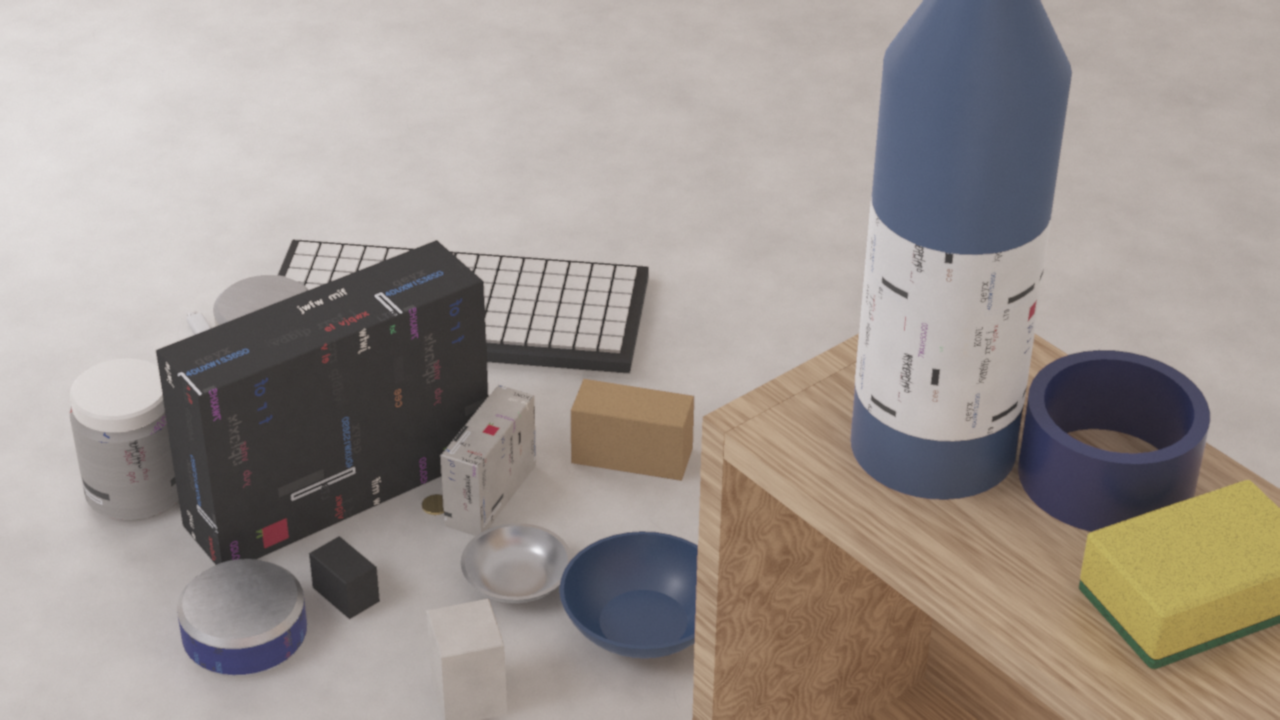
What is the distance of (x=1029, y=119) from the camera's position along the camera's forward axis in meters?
1.037

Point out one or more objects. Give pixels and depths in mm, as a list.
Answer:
- can [242,617]: 1518 mm
- block [344,577]: 1550 mm

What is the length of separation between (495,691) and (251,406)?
0.255m

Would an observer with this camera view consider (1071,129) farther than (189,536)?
Yes

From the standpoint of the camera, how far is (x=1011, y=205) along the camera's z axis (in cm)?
106.4

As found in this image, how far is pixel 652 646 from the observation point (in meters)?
1.501

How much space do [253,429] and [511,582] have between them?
209 millimetres

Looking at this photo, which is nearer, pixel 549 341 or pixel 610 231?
pixel 549 341

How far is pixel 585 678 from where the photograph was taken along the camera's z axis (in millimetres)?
1525

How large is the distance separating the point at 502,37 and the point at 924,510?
1.131 metres

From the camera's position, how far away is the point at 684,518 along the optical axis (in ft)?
5.419

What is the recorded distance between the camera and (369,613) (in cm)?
157.2

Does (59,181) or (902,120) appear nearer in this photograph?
(902,120)

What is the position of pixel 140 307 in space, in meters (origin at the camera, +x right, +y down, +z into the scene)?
(-0.406, -0.043, 1.846)

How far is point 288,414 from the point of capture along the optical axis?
1.558 m

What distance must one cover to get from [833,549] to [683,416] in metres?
0.333

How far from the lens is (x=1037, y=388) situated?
1.170m

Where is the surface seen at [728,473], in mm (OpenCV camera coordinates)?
(48, 62, 1235)
